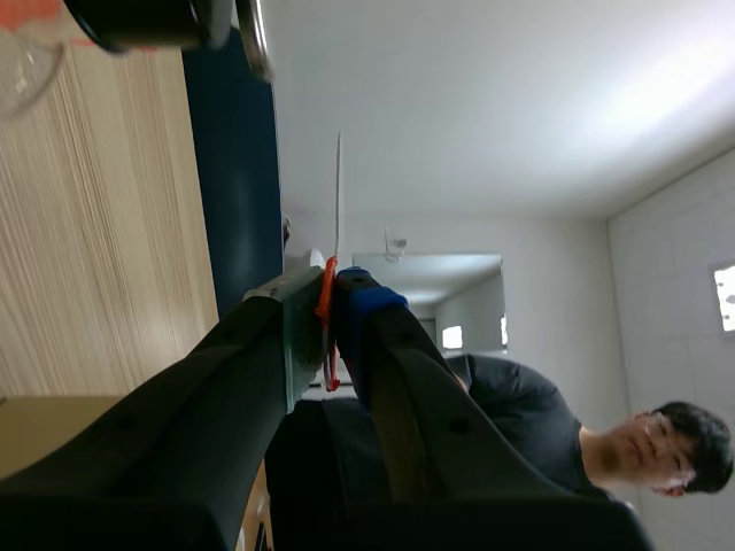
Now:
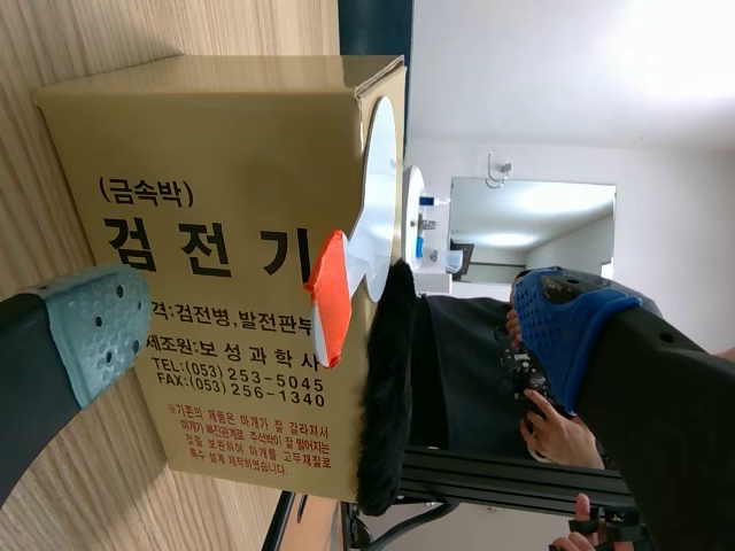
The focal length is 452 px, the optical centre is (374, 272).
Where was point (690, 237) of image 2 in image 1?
[569, 293]
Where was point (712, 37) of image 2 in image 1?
[555, 135]
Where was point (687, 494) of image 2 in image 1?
on the gripper
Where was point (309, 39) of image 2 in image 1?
[165, 258]
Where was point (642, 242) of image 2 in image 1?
[530, 301]
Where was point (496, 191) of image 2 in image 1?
[396, 262]
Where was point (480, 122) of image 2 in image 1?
[374, 202]
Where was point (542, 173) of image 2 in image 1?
[436, 245]
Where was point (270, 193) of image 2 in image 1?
out of view
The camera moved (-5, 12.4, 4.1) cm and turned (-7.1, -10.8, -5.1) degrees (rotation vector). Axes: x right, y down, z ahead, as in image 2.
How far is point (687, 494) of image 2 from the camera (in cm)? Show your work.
In image 1: it moves with the camera, so can't triangulate
Depth ≈ 6.5 cm
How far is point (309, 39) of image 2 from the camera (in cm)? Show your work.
In image 1: (165, 258)
Lens distortion: small
With the camera's turn undone = (165, 258) rotated by (7.1, 10.8, 5.1) degrees = (263, 190)
Parallax in y = 190 - 39 = 151 px
Pixels from centre = 190 - 272 = -82 px
Depth = (focal length × move down - pixels from centre × move ahead) / parallax = (452 × 12.4 - (-82) × 4.1) / 151 = (5604.8 - (-336.2)) / 151 = 5941 / 151 = 39.3 cm
